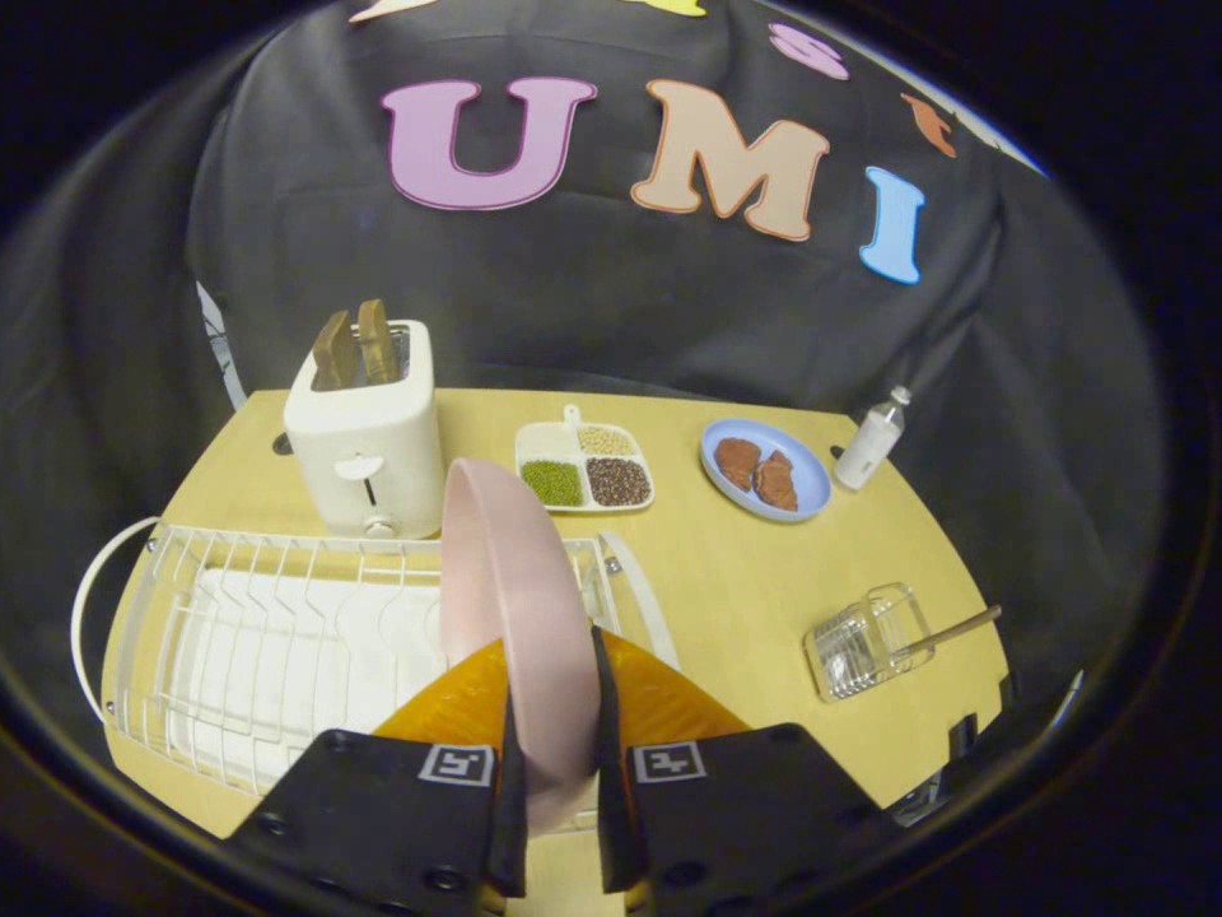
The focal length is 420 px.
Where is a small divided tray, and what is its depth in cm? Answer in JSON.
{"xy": [561, 447], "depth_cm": 55.0}
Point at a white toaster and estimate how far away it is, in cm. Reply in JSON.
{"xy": [364, 431], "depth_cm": 29.3}
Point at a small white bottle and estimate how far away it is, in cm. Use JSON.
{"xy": [867, 450], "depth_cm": 52.2}
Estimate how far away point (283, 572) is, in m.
0.341
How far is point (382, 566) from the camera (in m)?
0.368
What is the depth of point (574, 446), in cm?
55.3
